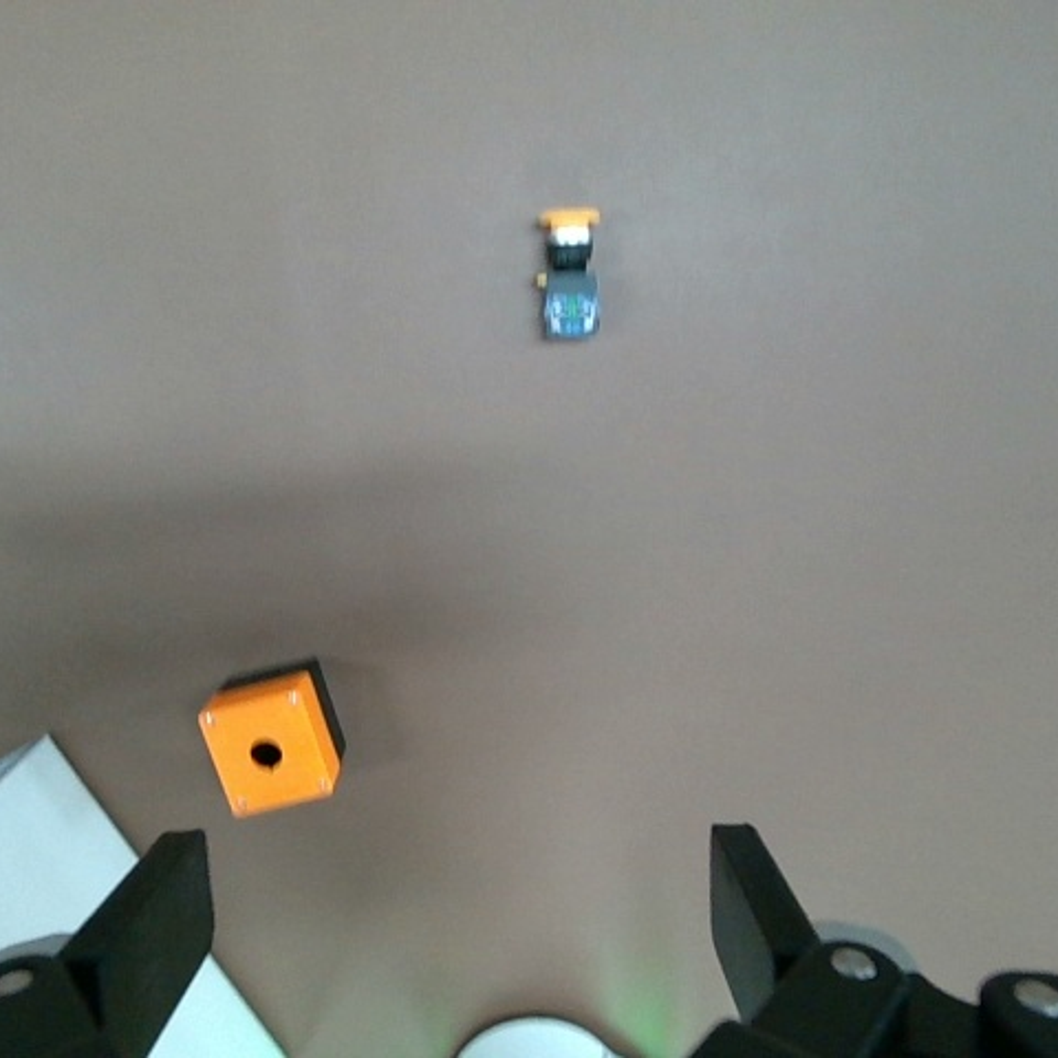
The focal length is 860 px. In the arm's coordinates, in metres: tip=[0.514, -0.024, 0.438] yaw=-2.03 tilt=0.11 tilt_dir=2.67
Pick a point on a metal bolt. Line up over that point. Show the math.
Metal bolt: at (1032, 992)
Going straight down, the gripper lands at: (495, 479)
Gap right in the image ~ 0.070 m
Gap up in the image ~ 0.020 m (as if seen from straight overhead; perspective puts the point's pixel below the landing spot)
Image right, in the arm's axes = (cos(yaw), sin(yaw)) = (cos(-2.03), sin(-2.03)) = (-0.443, -0.896)
Image up, in the arm's axes = (-sin(yaw), cos(yaw)) = (0.896, -0.443)
Move = gap right * image right + gap up * image up = 0.070 * (-0.443, -0.896) + 0.020 * (0.896, -0.443) = (-0.013, -0.072) m
Goal = tip + move = (0.514, -0.024) + (-0.013, -0.072) = (0.501, -0.096) m
Length of the move = sqrt((-0.013)**2 + (-0.072)**2) = 0.073 m
Lined up before the move (within 0.02 m)? 0.073 >= 0.02, so no
